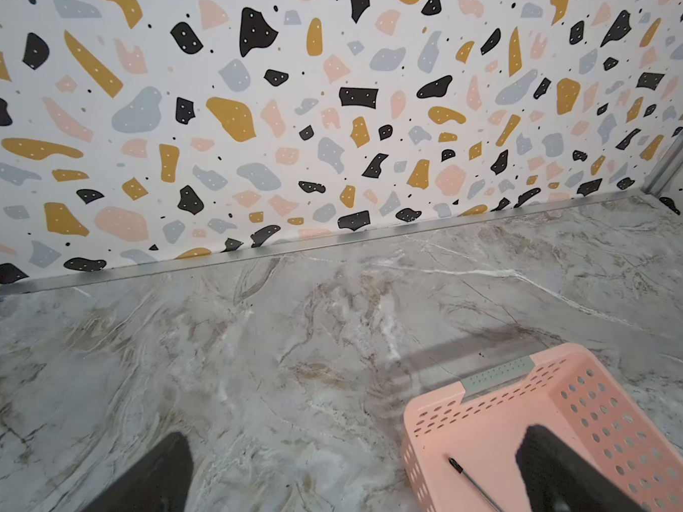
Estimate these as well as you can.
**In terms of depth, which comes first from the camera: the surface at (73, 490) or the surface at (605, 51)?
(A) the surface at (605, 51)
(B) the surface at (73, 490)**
B

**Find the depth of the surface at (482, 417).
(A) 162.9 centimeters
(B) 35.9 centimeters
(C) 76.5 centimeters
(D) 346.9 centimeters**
B

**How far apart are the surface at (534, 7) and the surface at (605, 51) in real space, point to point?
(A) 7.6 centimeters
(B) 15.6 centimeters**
B

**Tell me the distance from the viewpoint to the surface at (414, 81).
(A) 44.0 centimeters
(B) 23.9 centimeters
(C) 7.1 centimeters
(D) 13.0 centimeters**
A

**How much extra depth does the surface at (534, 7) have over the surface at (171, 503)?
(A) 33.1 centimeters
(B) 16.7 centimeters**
A

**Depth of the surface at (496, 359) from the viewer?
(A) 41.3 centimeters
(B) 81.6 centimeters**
A

